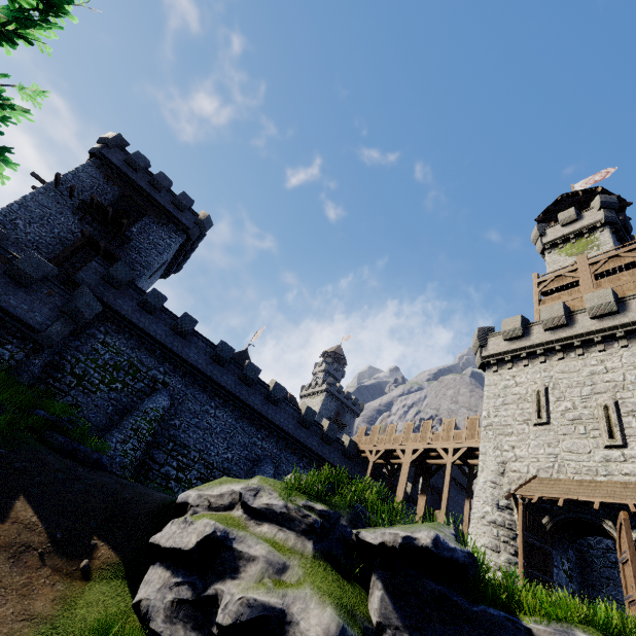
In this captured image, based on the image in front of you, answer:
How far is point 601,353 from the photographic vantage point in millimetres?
18778

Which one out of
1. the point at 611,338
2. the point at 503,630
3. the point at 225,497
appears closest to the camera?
the point at 503,630

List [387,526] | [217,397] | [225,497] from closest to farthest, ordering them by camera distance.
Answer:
[387,526] < [225,497] < [217,397]

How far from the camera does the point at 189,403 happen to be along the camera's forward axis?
2567 centimetres

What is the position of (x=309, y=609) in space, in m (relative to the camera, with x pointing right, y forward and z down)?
(-0.21, 7.32, 6.54)

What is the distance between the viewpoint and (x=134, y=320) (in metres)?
24.6

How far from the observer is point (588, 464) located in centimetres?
1581

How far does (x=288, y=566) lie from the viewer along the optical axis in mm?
8338

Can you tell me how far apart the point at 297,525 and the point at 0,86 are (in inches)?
415

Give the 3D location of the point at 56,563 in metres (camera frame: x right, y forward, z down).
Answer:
(-8.28, 10.24, 7.75)

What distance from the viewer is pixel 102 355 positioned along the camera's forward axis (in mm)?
23076

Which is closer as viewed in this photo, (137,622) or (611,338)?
(137,622)

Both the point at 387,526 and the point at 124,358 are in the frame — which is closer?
the point at 387,526

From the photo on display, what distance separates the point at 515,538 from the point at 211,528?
15.1m

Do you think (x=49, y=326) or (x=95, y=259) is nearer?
(x=49, y=326)

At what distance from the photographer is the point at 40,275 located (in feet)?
63.1

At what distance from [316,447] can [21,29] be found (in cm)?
3144

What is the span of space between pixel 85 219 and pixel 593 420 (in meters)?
37.1

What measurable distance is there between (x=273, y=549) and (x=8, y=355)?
19001 millimetres

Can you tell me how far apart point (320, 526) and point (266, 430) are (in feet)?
67.1

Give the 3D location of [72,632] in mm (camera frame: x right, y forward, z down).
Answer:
(-6538, 8618, 8359)

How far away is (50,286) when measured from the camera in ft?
64.6

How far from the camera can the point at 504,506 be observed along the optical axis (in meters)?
17.0
